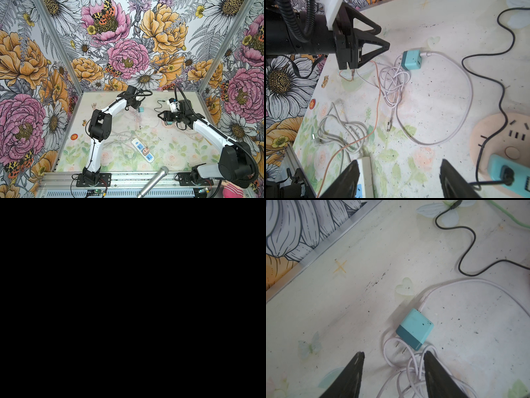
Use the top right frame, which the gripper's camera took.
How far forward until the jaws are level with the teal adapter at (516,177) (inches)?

0.4 in

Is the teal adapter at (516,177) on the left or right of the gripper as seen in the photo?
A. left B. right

B. right

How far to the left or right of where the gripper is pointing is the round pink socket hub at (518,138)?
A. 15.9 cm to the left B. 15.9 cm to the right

B. 15.9 cm to the right

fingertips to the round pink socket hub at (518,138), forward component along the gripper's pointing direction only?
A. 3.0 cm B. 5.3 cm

B. 5.3 cm

